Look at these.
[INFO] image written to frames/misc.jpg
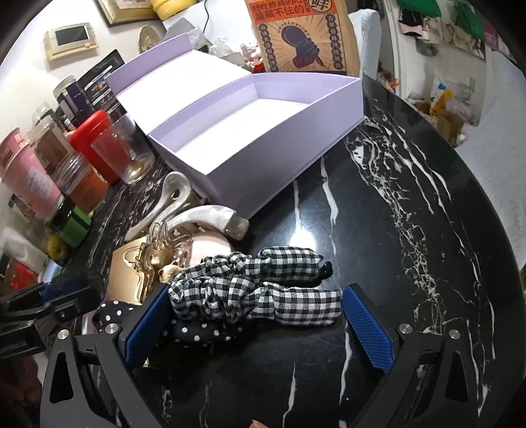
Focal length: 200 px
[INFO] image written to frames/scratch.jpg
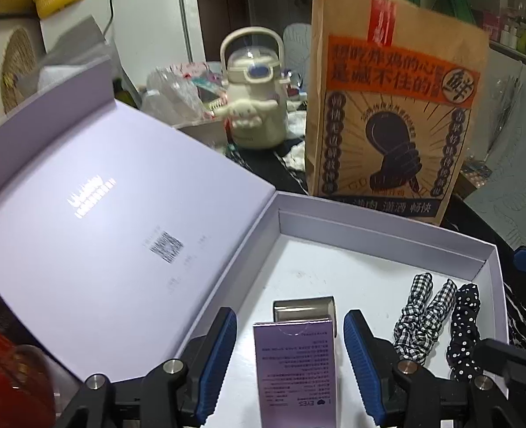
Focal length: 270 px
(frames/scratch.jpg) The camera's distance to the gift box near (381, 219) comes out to 22.6 centimetres.
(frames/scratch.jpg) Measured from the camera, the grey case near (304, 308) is 17.4 centimetres away.
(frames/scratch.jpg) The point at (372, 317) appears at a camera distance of 20.7 centimetres.
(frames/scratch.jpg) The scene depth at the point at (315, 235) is 27.0 centimetres.
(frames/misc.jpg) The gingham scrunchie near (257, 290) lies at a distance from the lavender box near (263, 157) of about 9.7 centimetres.
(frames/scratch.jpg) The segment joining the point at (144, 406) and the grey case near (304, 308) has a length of 13.5 centimetres.
